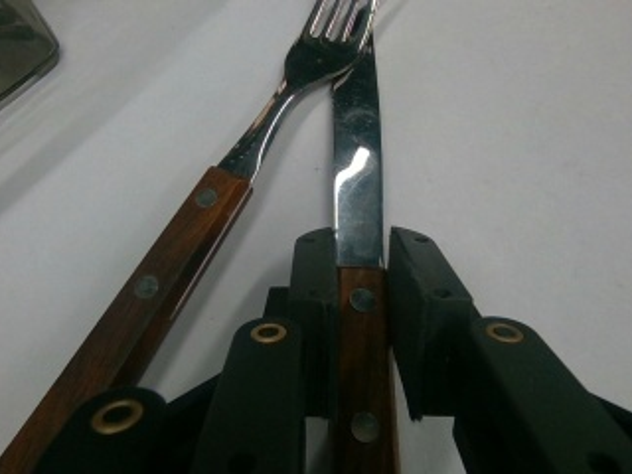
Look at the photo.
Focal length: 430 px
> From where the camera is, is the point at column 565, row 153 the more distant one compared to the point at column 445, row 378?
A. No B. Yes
B
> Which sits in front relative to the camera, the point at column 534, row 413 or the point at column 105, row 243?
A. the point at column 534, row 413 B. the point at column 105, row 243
A
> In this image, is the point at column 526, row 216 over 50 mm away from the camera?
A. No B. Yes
B
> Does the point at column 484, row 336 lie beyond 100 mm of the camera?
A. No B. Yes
A
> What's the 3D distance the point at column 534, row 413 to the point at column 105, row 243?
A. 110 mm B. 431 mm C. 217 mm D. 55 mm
A
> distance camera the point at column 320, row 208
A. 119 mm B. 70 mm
A
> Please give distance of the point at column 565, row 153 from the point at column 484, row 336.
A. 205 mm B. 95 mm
B
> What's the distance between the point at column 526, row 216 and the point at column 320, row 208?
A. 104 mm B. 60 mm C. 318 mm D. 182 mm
B
